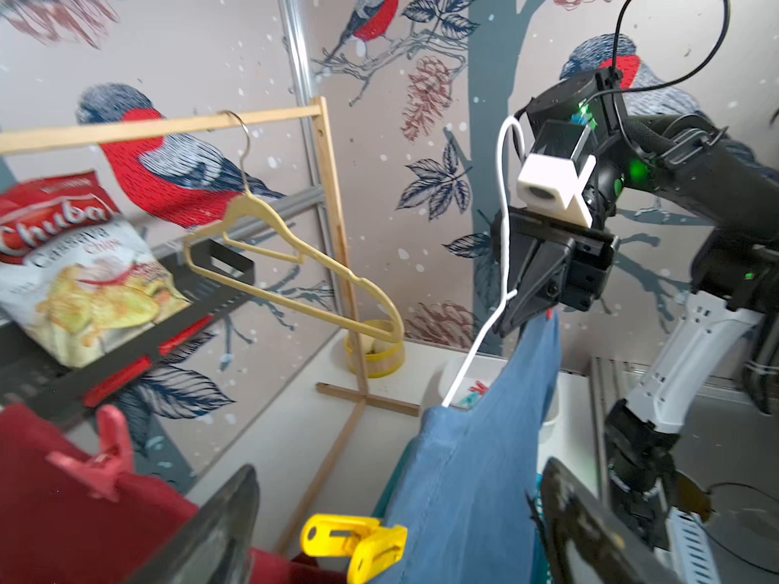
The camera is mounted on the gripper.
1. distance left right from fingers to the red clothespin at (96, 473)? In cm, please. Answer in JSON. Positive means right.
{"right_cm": -14.2}
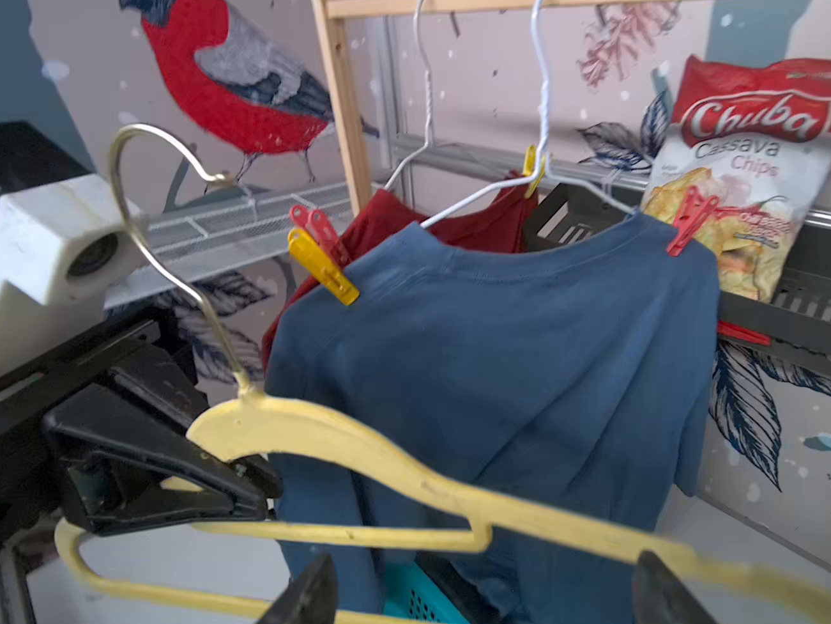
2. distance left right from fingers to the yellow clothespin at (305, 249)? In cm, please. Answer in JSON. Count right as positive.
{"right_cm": -11.4}
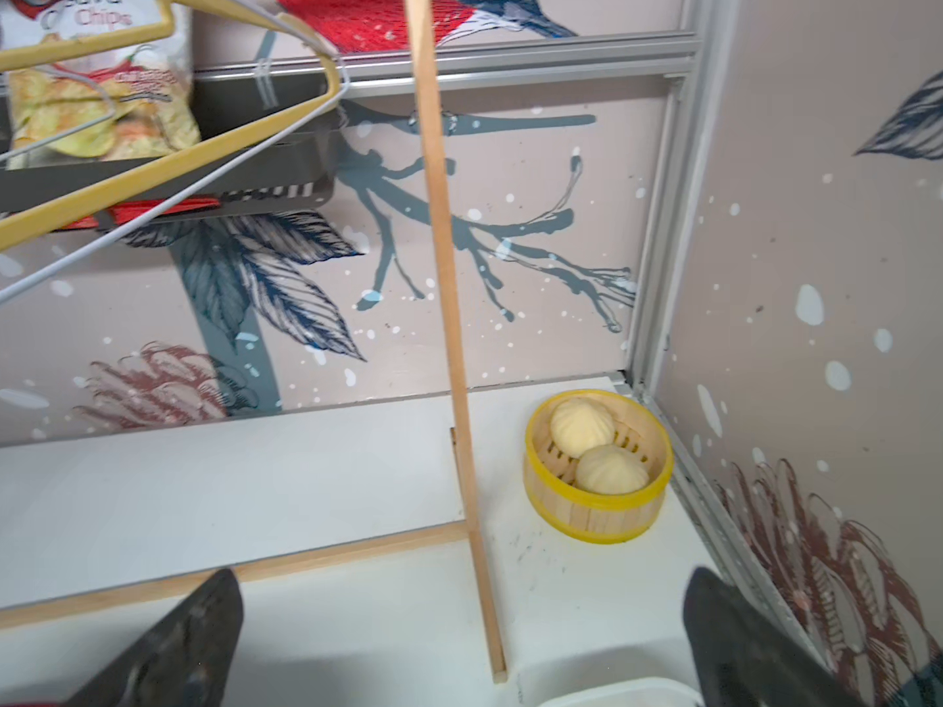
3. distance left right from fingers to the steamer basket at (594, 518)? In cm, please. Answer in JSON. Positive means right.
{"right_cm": 13.8}
